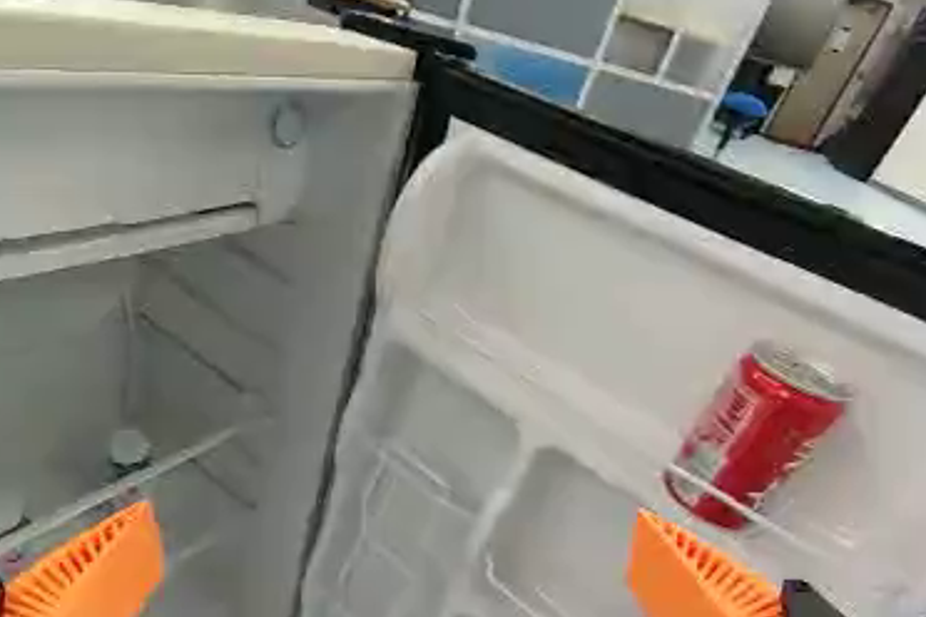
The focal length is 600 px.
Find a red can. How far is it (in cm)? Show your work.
Position in the image: (762, 424)
Edges: (691, 508), (810, 361)
Size in the image = √((810 - 691)² + (508 - 361)²) = 189 px
True size ≈ 10.5 cm
Depth = focal length · true size / size in the image = 600 · 10.5 / 189 = 33.3 cm
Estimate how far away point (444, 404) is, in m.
0.486
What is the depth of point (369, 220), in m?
0.500
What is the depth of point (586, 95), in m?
3.607
